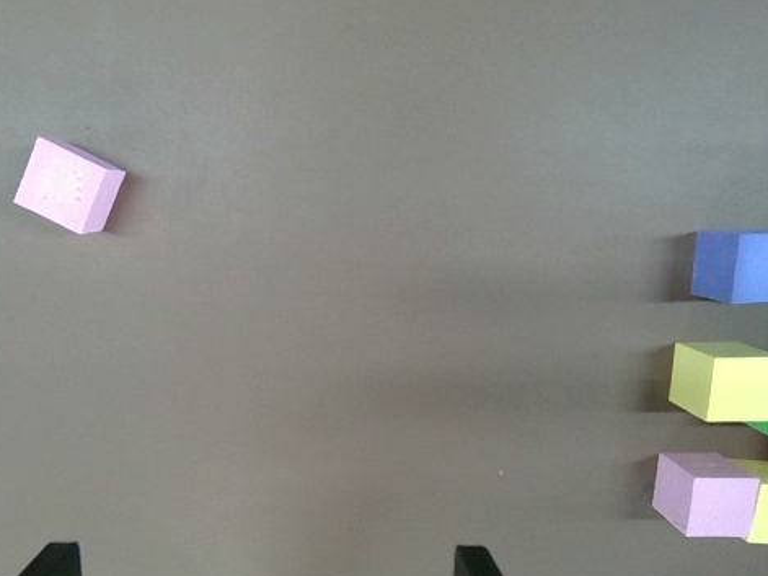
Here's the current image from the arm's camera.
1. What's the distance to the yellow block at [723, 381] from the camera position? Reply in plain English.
The yellow block at [723, 381] lies at roughly 560 millimeters from the camera.
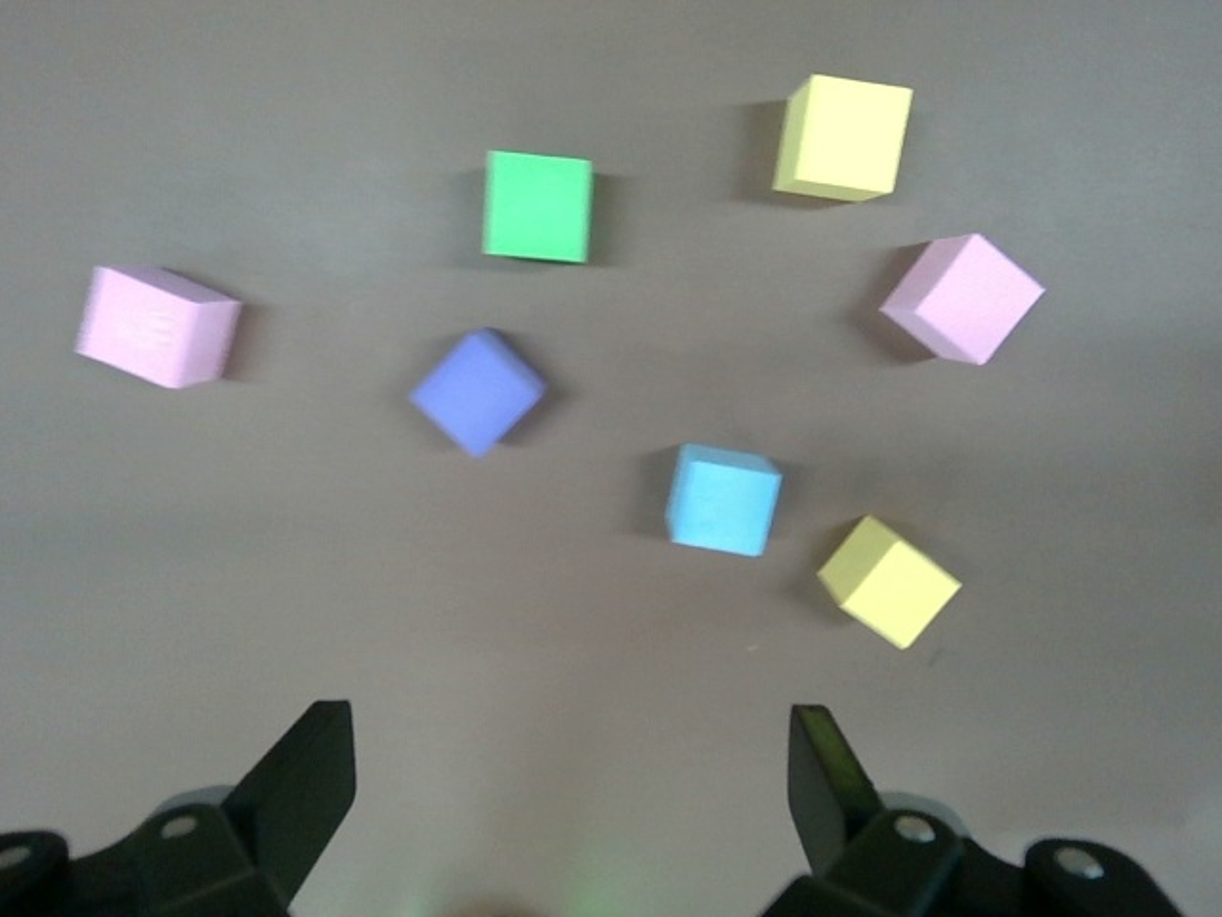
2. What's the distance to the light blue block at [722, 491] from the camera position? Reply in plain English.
The light blue block at [722, 491] lies at roughly 508 millimeters from the camera.
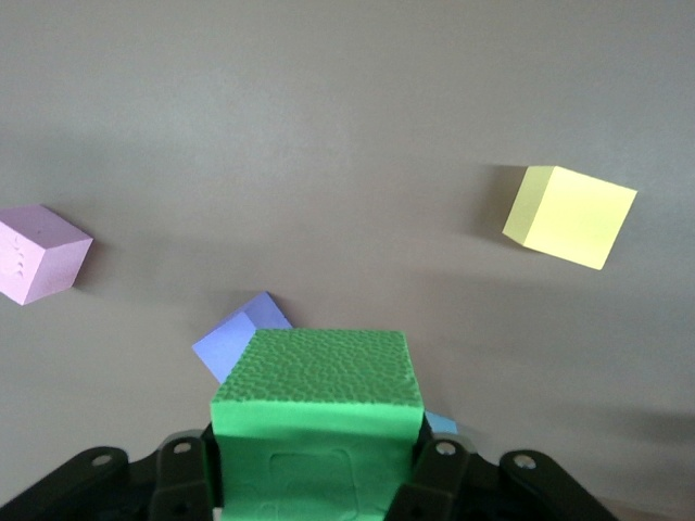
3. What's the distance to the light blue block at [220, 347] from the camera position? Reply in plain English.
The light blue block at [220, 347] lies at roughly 357 millimeters from the camera.
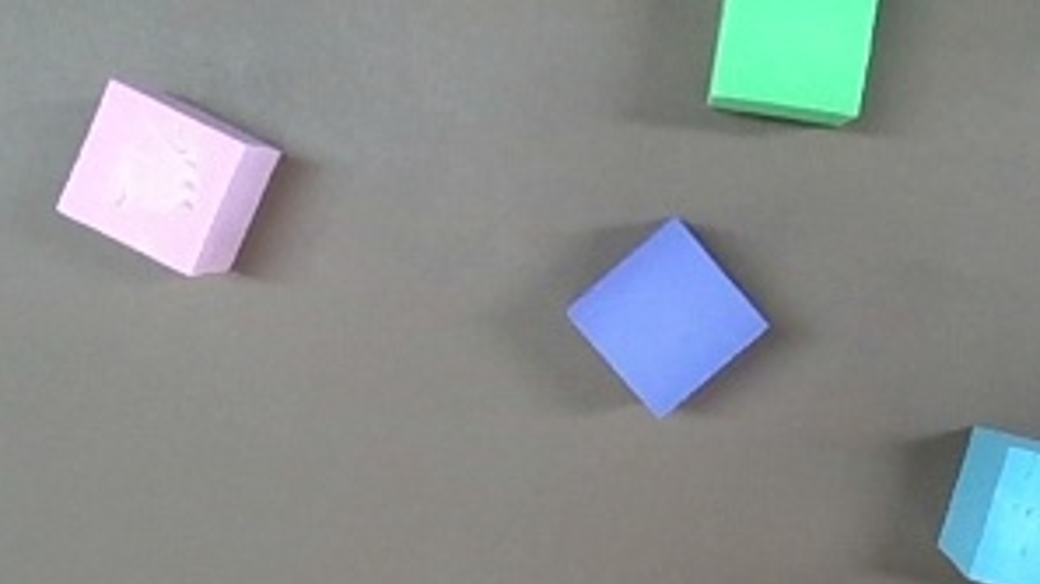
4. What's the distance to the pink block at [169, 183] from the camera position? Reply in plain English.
The pink block at [169, 183] lies at roughly 559 millimeters from the camera.
